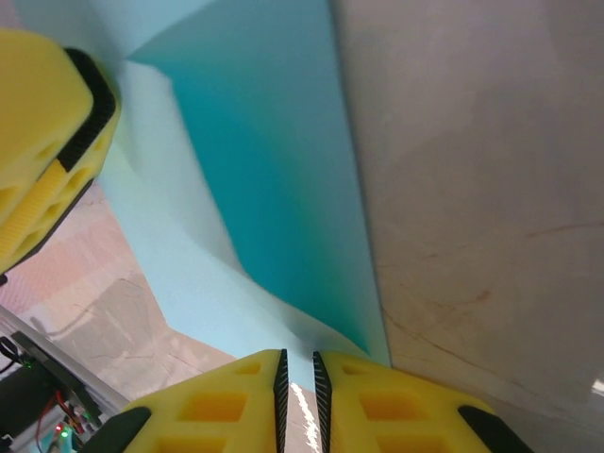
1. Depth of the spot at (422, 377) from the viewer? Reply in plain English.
7.5 cm, roughly.
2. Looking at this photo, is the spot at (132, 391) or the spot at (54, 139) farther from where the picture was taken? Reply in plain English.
The farther one is the spot at (132, 391).
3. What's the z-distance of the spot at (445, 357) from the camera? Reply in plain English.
It's 6.8 cm away.
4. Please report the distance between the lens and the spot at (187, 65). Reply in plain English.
7.1 cm.
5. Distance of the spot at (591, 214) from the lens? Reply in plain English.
4.4 cm or so.
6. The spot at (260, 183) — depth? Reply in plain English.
Somewhere near 7.5 cm.
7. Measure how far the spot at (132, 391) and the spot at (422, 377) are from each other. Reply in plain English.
About 23.5 cm apart.
